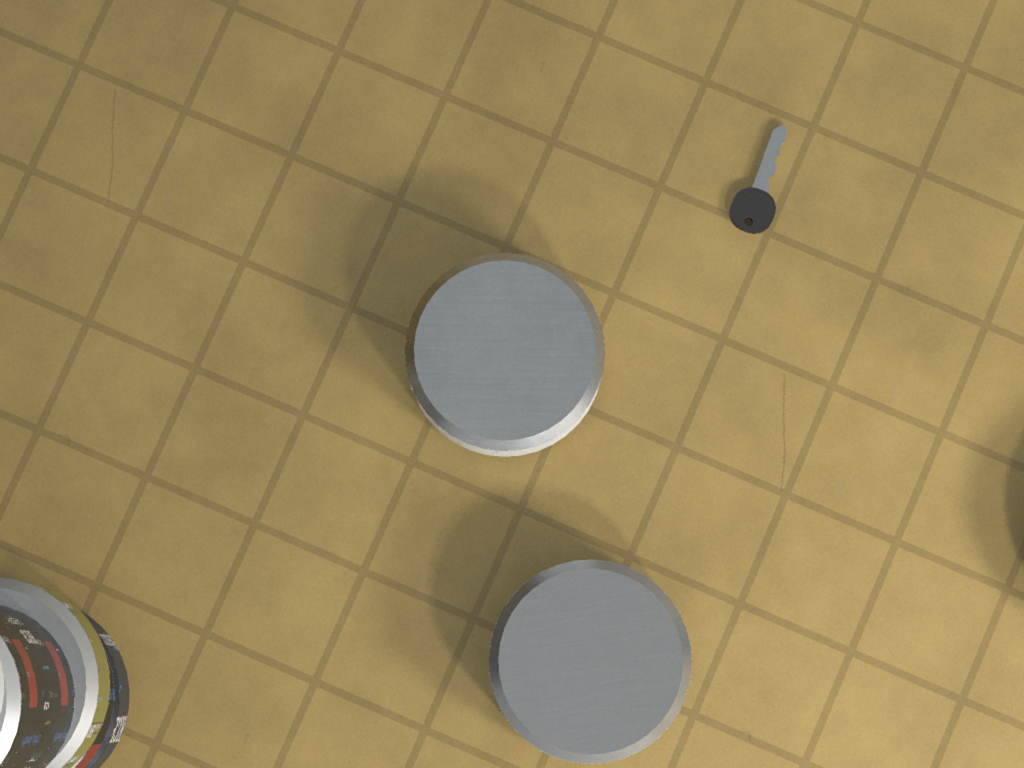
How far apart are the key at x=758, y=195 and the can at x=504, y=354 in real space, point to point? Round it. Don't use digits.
five inches

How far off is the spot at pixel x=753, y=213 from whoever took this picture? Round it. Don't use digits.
forty-two inches

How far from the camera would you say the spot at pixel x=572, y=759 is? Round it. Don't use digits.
forty inches

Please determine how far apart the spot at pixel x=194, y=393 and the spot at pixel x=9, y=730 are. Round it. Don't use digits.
ten inches

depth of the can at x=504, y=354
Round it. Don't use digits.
forty inches

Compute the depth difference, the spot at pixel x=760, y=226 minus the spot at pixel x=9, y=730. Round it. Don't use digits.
nine inches

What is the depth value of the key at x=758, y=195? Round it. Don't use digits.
forty-two inches

